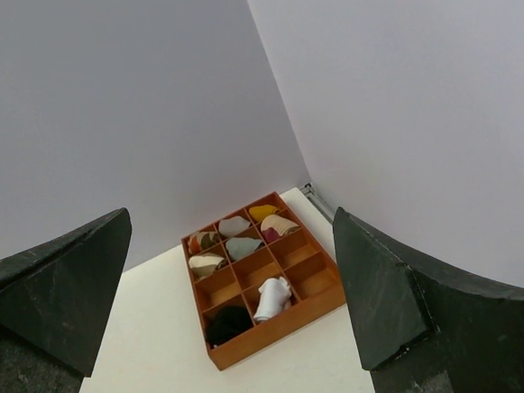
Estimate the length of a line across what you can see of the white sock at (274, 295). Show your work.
Physical size ~ 7.2 cm
Opposite edges: (270, 318), (278, 278)
Size in pixels = sqrt((278 - 270)**2 + (318 - 278)**2) = 41 px
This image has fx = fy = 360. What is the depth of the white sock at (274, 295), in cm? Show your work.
Depth = focal length * physical size / size in pixels = 360 * 7.2 / 41 = 63.2 cm
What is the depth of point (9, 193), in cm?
76.4
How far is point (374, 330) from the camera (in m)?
0.10
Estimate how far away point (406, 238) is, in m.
0.54
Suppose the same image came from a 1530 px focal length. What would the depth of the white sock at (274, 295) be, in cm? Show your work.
Depth = focal length * physical size / size in pixels = 1530 * 7.2 / 41 = 268.7 cm
